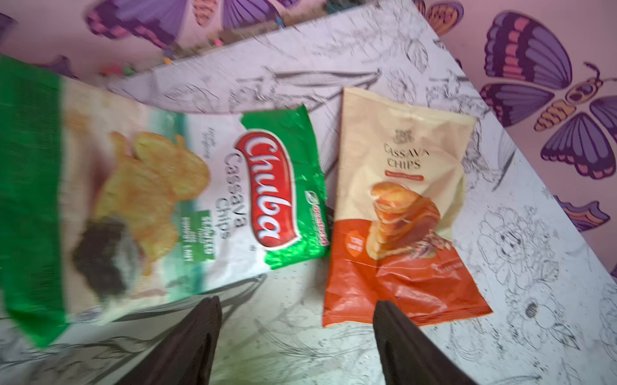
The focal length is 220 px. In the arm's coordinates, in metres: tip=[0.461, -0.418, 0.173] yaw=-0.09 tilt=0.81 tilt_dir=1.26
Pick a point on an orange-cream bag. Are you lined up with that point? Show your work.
Orange-cream bag: at (395, 261)
Spot straight below the gripper: (268, 282)
Offset right in the image ≈ 0.141 m
Offset up in the image ≈ 0.021 m
Image right, in the arm's axes = (cos(yaw), sin(yaw)) = (cos(-0.09), sin(-0.09)) = (0.996, -0.090)
Image up, in the arm's axes = (-sin(yaw), cos(yaw)) = (0.090, 0.996)
Move = offset right × image right + offset up × image up = 0.141 × (0.996, -0.090) + 0.021 × (0.090, 0.996) = (0.142, 0.008) m
New position = tip + move = (0.461, -0.418) + (0.142, 0.008) = (0.603, -0.410) m
Distance to move = √(0.142² + 0.008²) = 0.142 m
Lined up (within 0.02 m)? 0.142 ≥ 0.02, so no
